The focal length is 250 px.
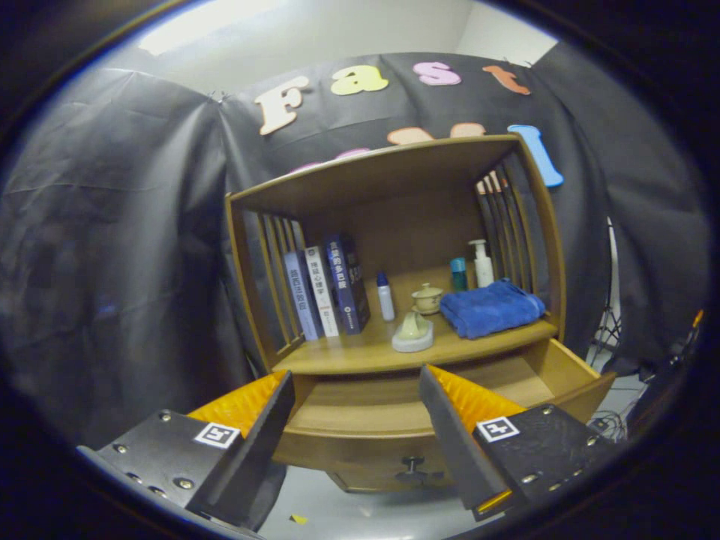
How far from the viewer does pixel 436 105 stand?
27.29 inches

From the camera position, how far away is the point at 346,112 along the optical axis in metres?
0.760

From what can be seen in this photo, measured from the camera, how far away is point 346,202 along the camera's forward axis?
649mm

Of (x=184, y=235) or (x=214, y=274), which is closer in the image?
(x=184, y=235)

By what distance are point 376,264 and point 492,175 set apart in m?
0.436

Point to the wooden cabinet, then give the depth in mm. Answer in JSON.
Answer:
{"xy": [396, 224], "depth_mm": 705}

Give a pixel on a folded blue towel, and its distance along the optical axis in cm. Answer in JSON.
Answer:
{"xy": [491, 307], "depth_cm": 39.9}

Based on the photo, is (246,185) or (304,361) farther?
(246,185)

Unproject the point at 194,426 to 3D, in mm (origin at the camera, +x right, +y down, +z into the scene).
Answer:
(-63, 67, 57)

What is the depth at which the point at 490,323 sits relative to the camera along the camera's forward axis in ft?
1.239

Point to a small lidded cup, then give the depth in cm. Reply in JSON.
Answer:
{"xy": [427, 299], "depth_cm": 59.2}

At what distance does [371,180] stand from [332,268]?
0.808 feet

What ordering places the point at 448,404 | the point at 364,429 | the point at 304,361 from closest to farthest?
the point at 448,404 → the point at 364,429 → the point at 304,361

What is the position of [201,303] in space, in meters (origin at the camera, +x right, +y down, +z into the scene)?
(-0.505, 0.117, 0.660)

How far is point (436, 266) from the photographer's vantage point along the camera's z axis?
69.0cm

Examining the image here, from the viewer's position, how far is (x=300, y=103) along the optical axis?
78.8 centimetres

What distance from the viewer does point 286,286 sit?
1.902 feet

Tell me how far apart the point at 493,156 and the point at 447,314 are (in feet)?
1.280

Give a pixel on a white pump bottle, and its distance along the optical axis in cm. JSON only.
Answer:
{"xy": [483, 262], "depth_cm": 58.2}

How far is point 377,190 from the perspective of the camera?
0.569 metres

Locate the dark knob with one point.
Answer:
(412, 467)

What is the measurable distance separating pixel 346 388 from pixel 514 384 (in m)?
0.360
